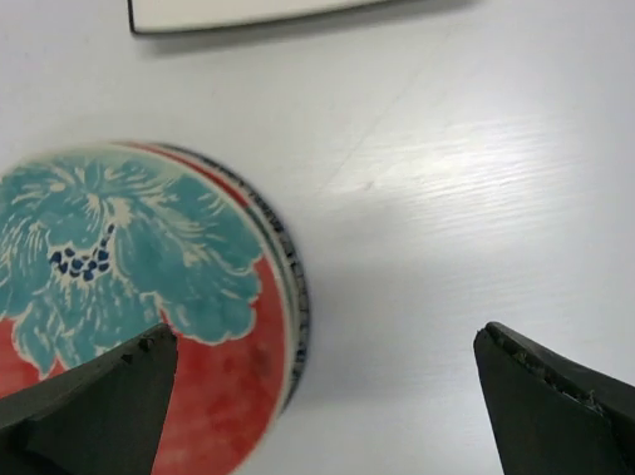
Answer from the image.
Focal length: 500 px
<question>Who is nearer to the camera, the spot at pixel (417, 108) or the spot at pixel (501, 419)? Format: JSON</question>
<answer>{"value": "spot at pixel (501, 419)"}</answer>
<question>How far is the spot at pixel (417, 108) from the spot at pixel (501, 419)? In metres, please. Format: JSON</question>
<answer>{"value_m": 0.221}</answer>
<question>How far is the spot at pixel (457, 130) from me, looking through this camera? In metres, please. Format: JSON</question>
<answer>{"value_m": 0.303}</answer>
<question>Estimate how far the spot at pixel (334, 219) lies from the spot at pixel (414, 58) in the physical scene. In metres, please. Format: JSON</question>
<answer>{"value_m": 0.110}</answer>
